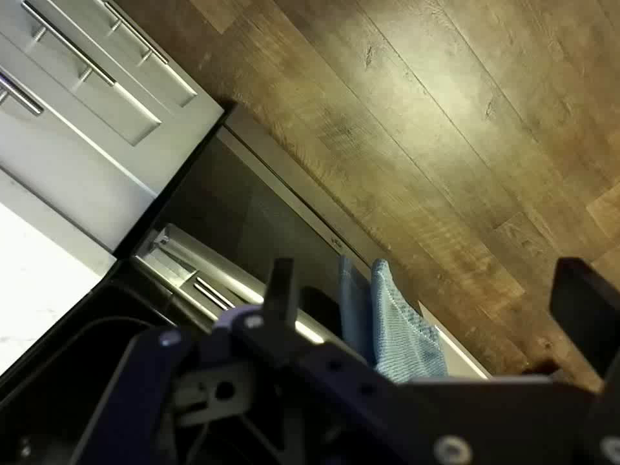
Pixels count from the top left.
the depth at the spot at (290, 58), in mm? The spot at (290, 58) sits about 1263 mm away.
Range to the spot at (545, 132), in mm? Estimated at 1338 mm.
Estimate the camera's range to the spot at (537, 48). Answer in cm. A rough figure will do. The depth is 124 cm.
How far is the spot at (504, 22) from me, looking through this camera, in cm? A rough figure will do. About 121 cm.
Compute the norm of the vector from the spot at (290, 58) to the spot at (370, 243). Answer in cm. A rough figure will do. Somewhere around 57 cm.
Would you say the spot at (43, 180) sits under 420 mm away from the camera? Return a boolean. False
